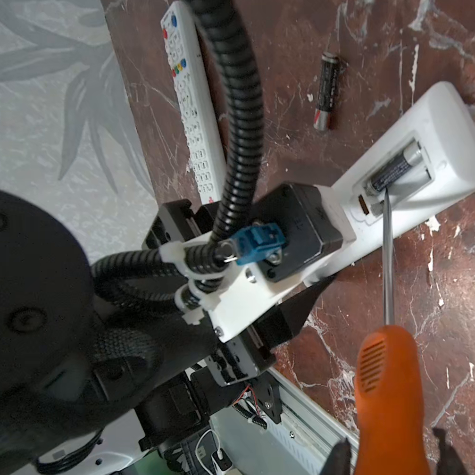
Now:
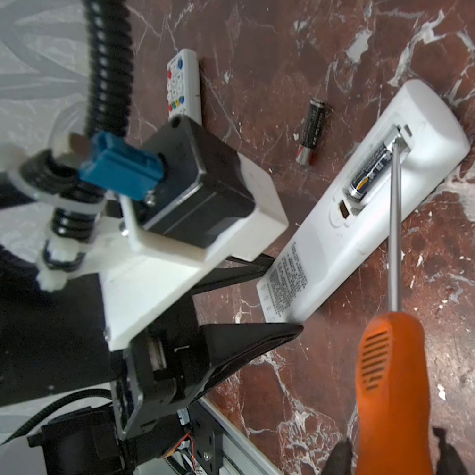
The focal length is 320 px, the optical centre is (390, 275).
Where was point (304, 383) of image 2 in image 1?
[348, 346]
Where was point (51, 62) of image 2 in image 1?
[44, 30]
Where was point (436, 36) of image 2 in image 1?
out of view
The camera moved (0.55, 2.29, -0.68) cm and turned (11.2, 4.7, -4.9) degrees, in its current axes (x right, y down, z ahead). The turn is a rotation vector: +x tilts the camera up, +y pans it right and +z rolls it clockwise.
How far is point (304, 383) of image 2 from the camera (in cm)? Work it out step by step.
Same point in image 1: (348, 346)
Lens distortion: small, but non-square pixels can throw off triangulation
Estimated depth ≈ 27.1 cm
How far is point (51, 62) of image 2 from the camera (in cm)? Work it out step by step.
Same point in image 1: (44, 30)
Lens distortion: small, but non-square pixels can throw off triangulation
Estimated depth ≈ 50.1 cm
